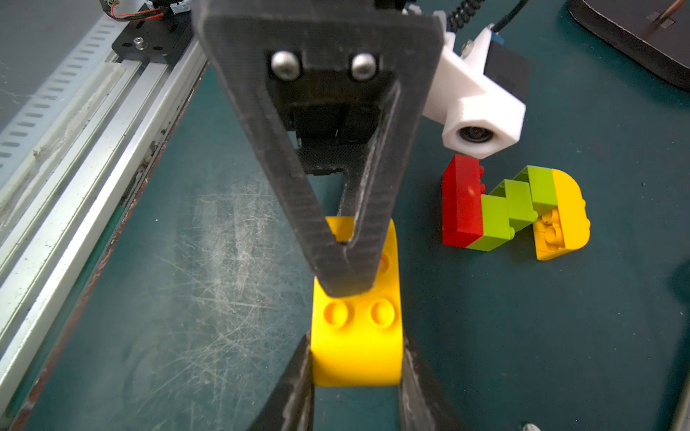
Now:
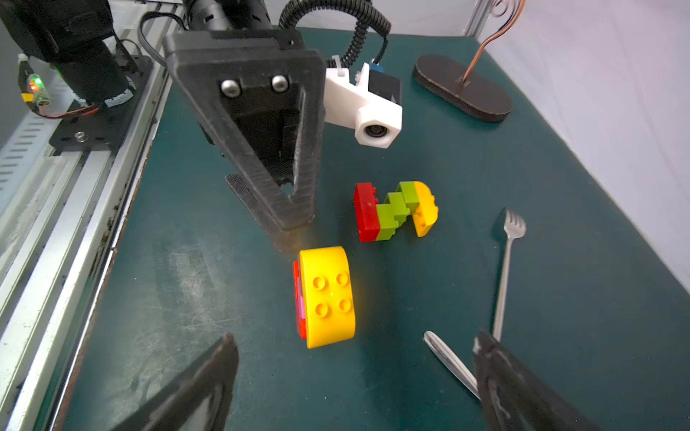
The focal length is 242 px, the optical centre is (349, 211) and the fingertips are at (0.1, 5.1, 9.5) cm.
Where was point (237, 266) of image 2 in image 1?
[269, 235]
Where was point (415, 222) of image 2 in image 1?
[536, 234]
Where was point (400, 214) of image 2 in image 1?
[521, 218]
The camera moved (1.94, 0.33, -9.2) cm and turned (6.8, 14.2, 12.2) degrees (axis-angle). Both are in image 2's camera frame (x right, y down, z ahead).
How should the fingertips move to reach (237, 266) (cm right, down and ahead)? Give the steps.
Match in image 1: (269, 235)
Lens distortion: small
Corrected for the turn = (269, 235) rotated by (-6.8, -14.2, -12.2) degrees = (204, 295)
Shift in x = 204 - 237 = -33 px
Pixels from centre = 204 - 349 = -145 px
Depth = (focal length * move right - pixels from centre * move ahead) / shift = (242 * 1.94 - (-145) * (-9.2)) / (-33) = (469.48 - 1334) / (-33) = -864.52 / (-33) = 26.2 cm
Right of the camera: about -12.2 cm
Down from the camera: about 5.5 cm
From the fingertips = (right, down, depth) - fingertips = (-12.2, 5.5, 26.2) - (0.1, 5.1, 9.5) = (-12.3, 0.4, 16.7) cm
Would the fingertips close on that exact spot? no
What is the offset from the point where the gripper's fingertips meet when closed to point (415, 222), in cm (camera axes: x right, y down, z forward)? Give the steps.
Match in image 1: (536, 234)
Lens distortion: small
Corrected for the turn = (536, 234) rotated by (-6.8, -14.2, -12.2) degrees = (459, 229)
Shift in x = 459 - 415 = 44 px
Pixels from centre = 459 - 349 = 110 px
Depth = (focal length * move right - pixels from centre * move ahead) / shift = (242 * 1.94 - 110 * (-9.2)) / 44 = (469.48 - (-1012)) / 44 = 1481.48 / 44 = 33.7 cm
Right of the camera = (x - centre x) * depth / focal length = (415 - 349) * 33.7 / 242 = 9.2 cm
Down from the camera = (y - centre y) * depth / focal length = (222 - 211) * 33.7 / 242 = 1.5 cm
From the fingertips = (right, down, depth) - fingertips = (9.2, 1.5, 33.7) - (0.1, 5.1, 9.5) = (9.1, -3.6, 24.2) cm
Would the fingertips close on that exact spot? no
